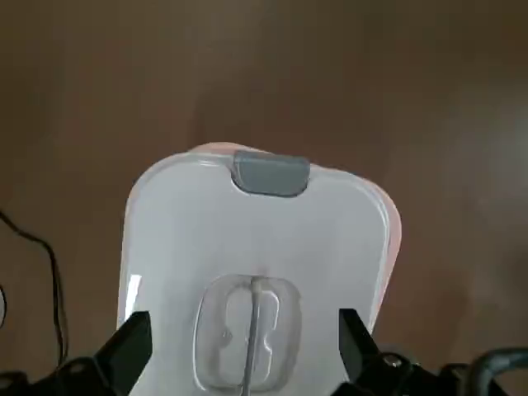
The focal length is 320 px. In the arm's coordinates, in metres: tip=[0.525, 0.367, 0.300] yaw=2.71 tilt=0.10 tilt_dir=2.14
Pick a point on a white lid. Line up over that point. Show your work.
White lid: at (220, 259)
Where the gripper would land: (243, 236)
Error right in the picture ≈ -0.021 m
Error up in the picture ≈ -0.021 m
Picture right, in the arm's axes = (cos(yaw), sin(yaw)) = (cos(2.71), sin(2.71)) = (-0.908, 0.418)
Picture up, in the arm's axes = (-sin(yaw), cos(yaw)) = (-0.418, -0.908)
Move = error right · picture right + error up · picture up = -0.021 · (-0.908, 0.418) + (-0.021) · (-0.418, -0.908) = (0.028, 0.010) m
Target = tip + move = (0.525, 0.367) + (0.028, 0.010) = (0.553, 0.377) m
Distance to move = √(0.028² + 0.010²) = 0.030 m
Lined up before moving (within 0.02 m)? 0.030 ≥ 0.02, so no
